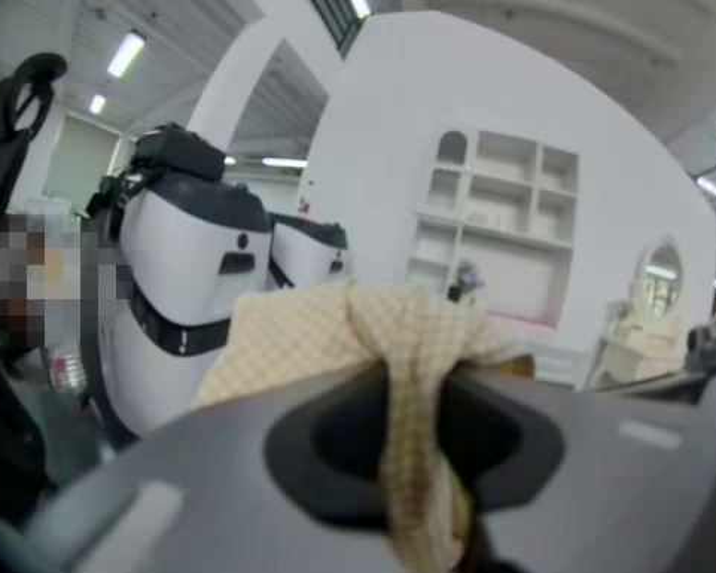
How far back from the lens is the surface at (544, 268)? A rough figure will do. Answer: 114 cm
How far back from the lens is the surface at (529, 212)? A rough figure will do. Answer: 100 cm
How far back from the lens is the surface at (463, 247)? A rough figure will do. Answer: 134 cm
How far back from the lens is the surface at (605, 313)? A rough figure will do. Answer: 99 cm
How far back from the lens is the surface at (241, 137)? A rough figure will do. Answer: 359 cm
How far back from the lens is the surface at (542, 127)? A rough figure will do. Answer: 102 cm
